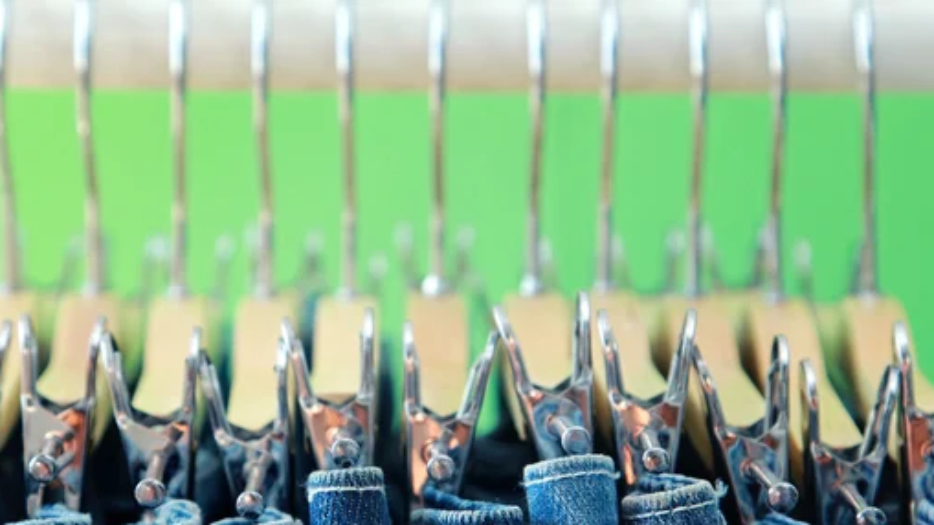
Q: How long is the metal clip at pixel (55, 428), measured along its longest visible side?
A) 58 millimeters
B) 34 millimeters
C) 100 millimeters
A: A)
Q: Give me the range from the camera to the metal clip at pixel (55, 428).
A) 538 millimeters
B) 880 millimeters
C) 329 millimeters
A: A)
